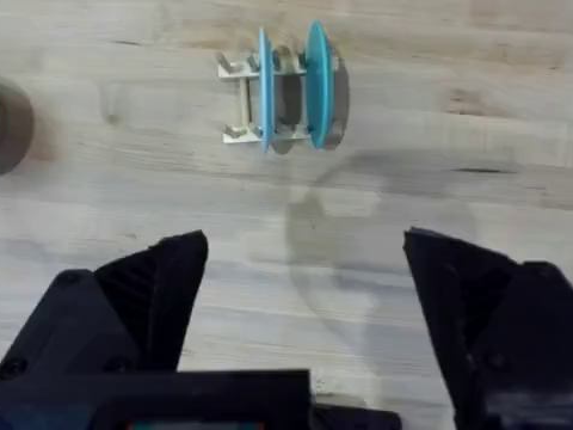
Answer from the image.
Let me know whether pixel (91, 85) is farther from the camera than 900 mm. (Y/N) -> N.
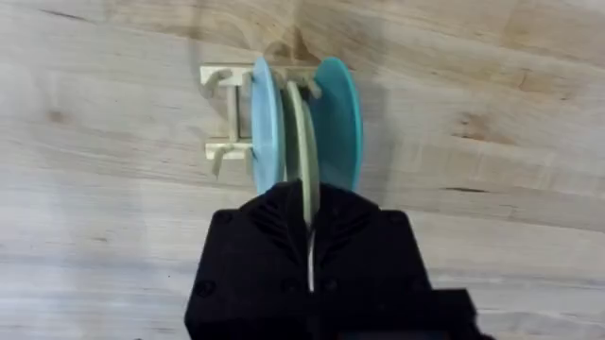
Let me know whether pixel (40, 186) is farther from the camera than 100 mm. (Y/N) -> Y.
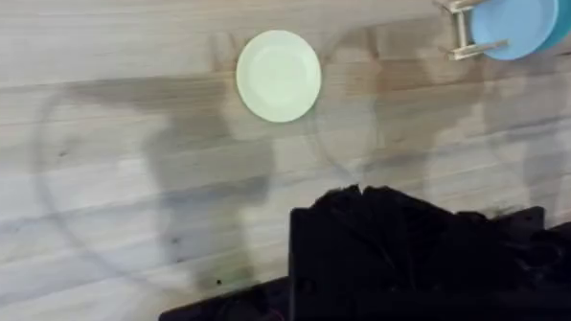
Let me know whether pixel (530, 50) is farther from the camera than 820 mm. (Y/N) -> N.
